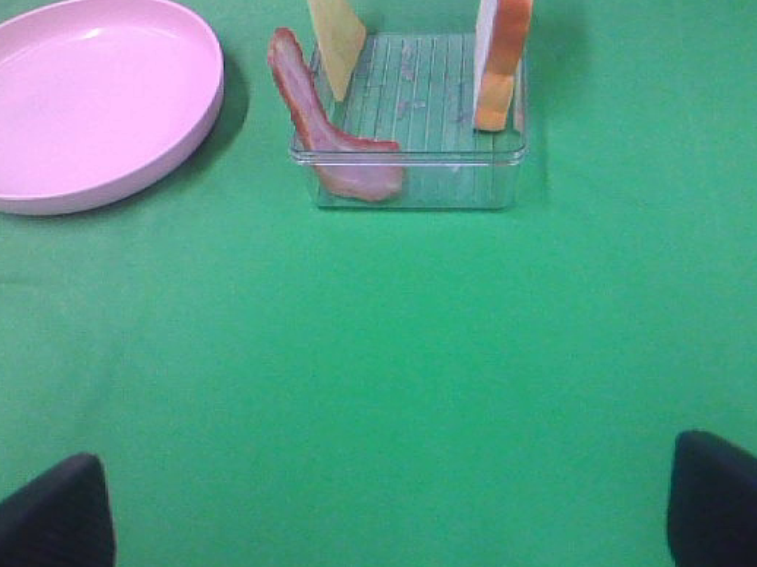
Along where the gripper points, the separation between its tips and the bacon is 0.318 m.
